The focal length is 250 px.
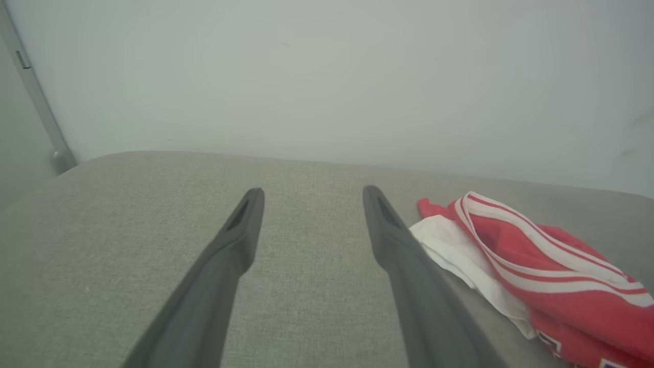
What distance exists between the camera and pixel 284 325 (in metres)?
0.18

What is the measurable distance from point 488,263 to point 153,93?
2.164 feet

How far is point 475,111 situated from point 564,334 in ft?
1.60

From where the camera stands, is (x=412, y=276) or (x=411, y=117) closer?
(x=412, y=276)

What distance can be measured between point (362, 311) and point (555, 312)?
13.0cm

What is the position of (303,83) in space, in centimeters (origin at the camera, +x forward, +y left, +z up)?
(51.5, 4.5, 19.2)

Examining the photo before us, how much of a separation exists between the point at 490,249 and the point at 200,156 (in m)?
0.41

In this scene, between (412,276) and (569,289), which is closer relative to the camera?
(412,276)

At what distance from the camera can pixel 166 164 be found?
376 mm

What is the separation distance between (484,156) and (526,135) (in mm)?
101

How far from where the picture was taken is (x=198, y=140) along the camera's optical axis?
1.921 feet

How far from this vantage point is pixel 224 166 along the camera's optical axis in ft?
1.25

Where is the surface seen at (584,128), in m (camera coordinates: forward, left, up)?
(0.551, -0.605, 0.113)

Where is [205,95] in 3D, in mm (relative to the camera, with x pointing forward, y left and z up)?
(533, 257, 174)

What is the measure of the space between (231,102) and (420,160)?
0.45 metres

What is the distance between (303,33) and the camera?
0.47 meters

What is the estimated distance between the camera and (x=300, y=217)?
281mm

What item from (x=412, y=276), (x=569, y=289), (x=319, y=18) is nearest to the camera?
(x=412, y=276)

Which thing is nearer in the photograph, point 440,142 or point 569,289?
point 569,289

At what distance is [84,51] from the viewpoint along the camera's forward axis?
19.30 inches

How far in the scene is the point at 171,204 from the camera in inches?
11.22

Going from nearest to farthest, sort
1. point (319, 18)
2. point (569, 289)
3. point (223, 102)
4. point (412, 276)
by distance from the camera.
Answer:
point (412, 276), point (569, 289), point (319, 18), point (223, 102)

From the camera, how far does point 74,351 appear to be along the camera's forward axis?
0.15m
